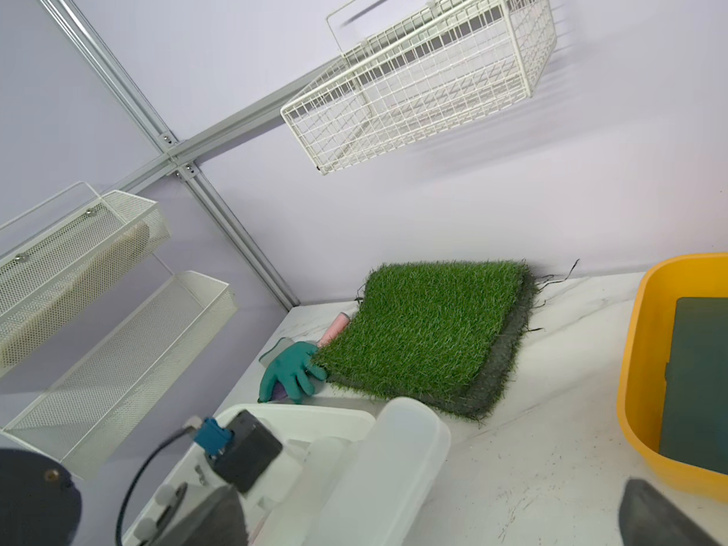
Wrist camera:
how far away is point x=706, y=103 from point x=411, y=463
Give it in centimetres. Looks like 46.7 centimetres.
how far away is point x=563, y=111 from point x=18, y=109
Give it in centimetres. Looks like 82.6 centimetres.
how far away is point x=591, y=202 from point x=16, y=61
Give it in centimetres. Looks like 91.2 centimetres.
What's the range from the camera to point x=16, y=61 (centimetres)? About 72.1 centimetres.
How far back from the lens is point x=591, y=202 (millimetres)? Maybe 510 millimetres.
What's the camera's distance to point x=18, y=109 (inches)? The camera is 28.3 inches from point x=18, y=109.
